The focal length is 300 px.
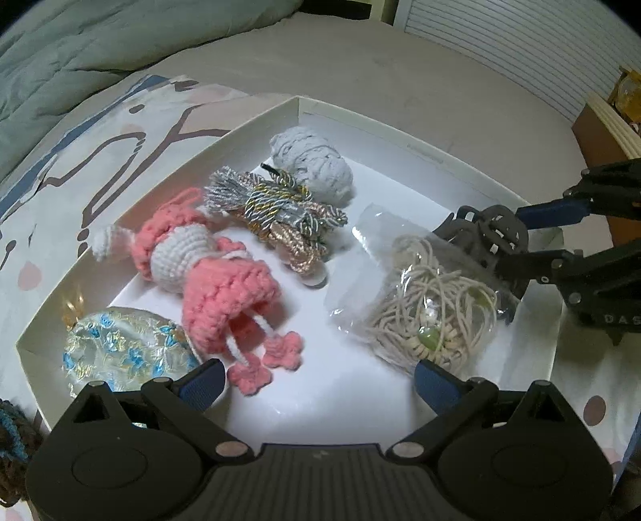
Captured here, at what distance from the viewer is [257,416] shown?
15.6 cm

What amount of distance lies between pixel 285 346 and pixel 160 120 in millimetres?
316

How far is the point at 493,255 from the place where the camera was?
17.4 centimetres

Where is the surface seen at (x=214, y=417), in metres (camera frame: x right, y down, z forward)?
(-0.060, 0.071, 0.153)

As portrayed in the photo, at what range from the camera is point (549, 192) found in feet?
1.05

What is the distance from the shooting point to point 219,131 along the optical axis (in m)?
0.27

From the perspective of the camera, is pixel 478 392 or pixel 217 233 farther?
pixel 217 233

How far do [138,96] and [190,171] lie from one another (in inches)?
10.84

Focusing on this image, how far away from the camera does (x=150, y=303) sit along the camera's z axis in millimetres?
179

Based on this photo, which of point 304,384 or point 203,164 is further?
point 203,164

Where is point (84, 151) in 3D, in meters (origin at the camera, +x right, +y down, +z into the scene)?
(-0.293, -0.175, 0.253)

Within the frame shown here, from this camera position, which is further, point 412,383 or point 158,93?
point 158,93

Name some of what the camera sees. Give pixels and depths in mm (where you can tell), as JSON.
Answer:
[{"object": "pale blue yarn ball", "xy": [313, 168], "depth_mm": 201}, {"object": "floral pouch", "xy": [123, 354], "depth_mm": 135}, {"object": "pink crochet doll", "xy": [208, 273], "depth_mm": 145}, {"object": "slatted door", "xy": [521, 43]}, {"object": "white shallow box", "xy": [436, 158], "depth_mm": 219}]

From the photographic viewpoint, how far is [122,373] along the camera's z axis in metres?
0.13

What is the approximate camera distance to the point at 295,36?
515 millimetres

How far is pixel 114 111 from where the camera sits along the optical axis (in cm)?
28.7

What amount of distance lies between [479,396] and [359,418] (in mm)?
92

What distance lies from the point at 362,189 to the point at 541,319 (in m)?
0.18
